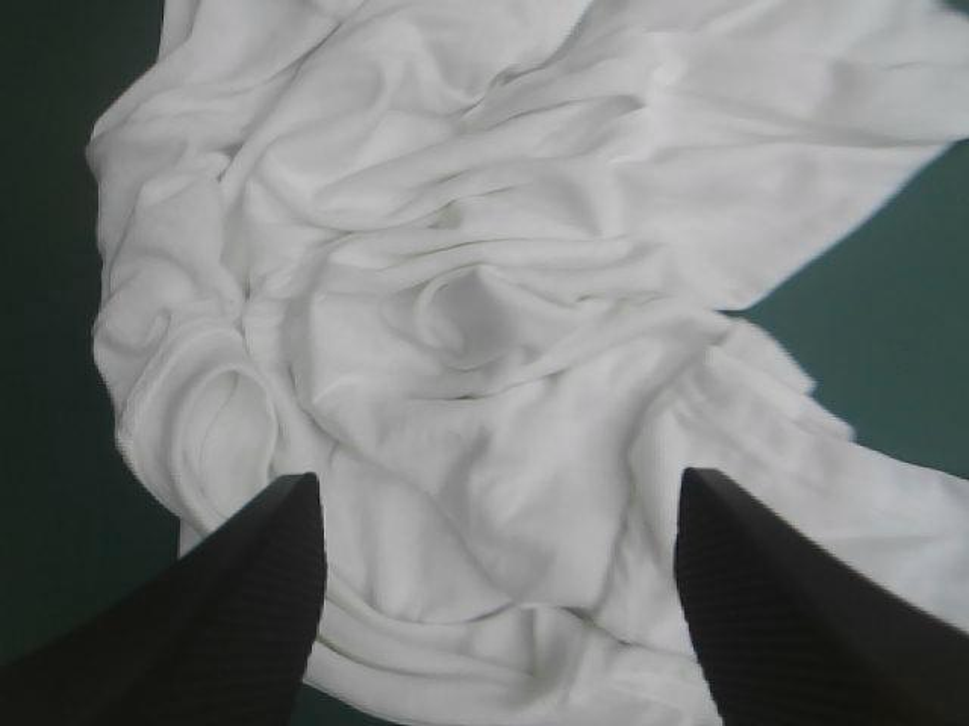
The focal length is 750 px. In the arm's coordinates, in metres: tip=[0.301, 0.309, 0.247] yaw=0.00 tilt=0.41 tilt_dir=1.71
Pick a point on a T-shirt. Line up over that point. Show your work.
T-shirt: pixel (485, 303)
Spot straight below the gripper: (509, 430)
Error right in the image ≈ -0.010 m
Error up in the image ≈ 0.048 m
Image right, in the arm's axes = (cos(yaw), sin(yaw)) = (cos(0.00), sin(0.00)) = (1.000, 0.000)
Image up, in the arm's axes = (-sin(yaw), cos(yaw)) = (0.000, 1.000)
Move = error right × image right + error up × image up = -0.010 × (1.000, 0.000) + 0.048 × (0.000, 1.000) = (-0.010, 0.048) m
Target = tip + move = (0.301, 0.309) + (-0.010, 0.048) = (0.291, 0.357) m
Distance to move = √((-0.010)² + 0.048²) = 0.049 m
Lined up before moving (within 0.02 m)? 0.049 ≥ 0.02, so no
